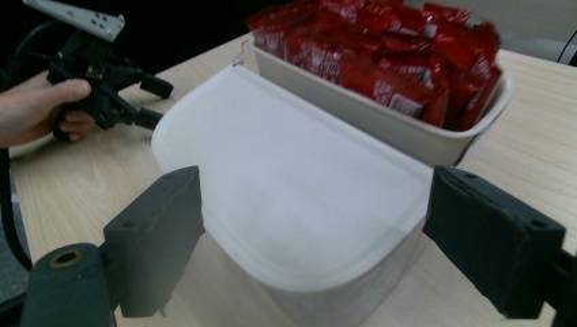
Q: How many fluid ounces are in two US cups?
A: There are 16 US fluid ounces in two US cups.
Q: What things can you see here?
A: lidded container, bin, red packets, table, gripper jaws, hand, black device
Q: is the lid at [293, 184] further away than 74 mm from cam
Yes or no?
A: Yes.
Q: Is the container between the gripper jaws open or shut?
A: It is shut, with a white lid on top.
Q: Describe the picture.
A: Dark gripper jaws sit on either side of a container with a white lid on a light wooden table, with a bin of red packets behind it and a hand holding a black device at the left.
